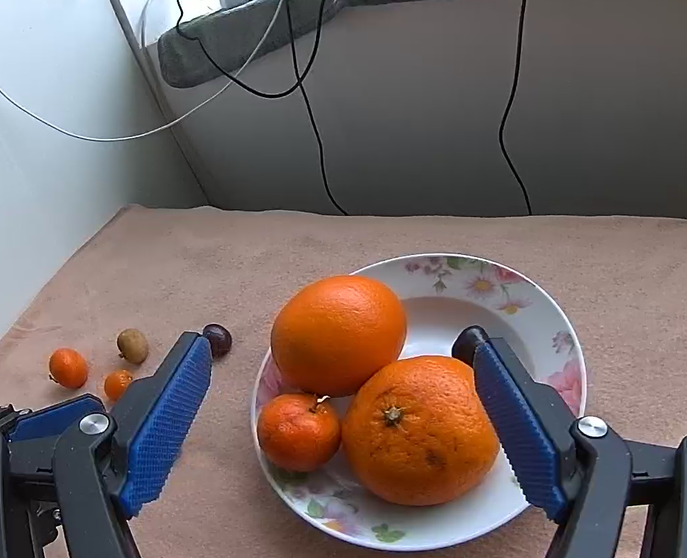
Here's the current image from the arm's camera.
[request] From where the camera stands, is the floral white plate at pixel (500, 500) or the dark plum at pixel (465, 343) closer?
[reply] The floral white plate
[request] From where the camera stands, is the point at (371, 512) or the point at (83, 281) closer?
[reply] The point at (371, 512)
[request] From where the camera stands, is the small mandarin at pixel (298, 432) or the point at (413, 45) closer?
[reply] The small mandarin at pixel (298, 432)
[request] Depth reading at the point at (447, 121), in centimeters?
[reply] 41.0 cm
